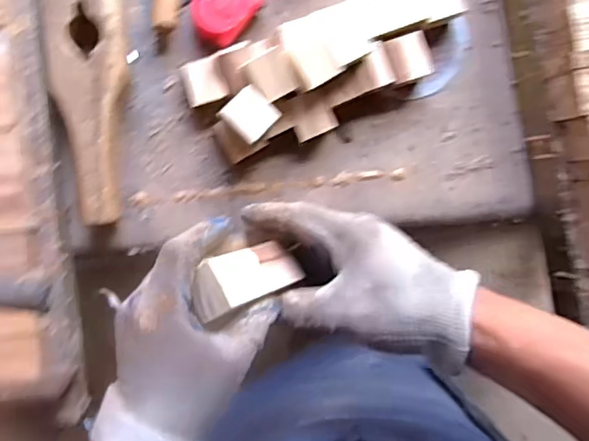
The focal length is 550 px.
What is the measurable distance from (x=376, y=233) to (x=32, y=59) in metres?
0.39

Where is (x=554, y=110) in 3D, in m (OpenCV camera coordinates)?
(0.234, -0.108, 0.587)

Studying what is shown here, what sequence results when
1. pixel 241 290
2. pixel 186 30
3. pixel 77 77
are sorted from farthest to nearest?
pixel 186 30 > pixel 77 77 > pixel 241 290

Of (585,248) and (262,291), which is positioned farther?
(585,248)

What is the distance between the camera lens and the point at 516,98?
0.65 metres

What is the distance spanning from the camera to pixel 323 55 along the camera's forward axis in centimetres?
54.5

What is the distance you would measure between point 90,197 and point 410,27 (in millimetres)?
366

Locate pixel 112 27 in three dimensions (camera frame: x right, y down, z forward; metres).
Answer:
(-0.189, -0.202, 0.531)

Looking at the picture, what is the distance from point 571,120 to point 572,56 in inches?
2.26

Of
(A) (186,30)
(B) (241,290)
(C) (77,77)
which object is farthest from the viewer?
(A) (186,30)

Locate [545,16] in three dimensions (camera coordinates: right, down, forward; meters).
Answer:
(0.224, -0.194, 0.569)

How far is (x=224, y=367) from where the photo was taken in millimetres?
373

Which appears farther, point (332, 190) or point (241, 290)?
point (332, 190)

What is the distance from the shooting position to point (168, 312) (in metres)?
0.36

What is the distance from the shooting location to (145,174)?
23.38 inches

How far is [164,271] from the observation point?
366mm

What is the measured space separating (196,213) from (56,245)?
6.05 inches

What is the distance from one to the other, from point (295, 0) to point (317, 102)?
0.413ft

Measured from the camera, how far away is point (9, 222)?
0.48m

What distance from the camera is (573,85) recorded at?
56.4cm

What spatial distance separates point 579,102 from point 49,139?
0.50 meters

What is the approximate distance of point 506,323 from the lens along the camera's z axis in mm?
385

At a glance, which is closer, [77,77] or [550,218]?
[77,77]
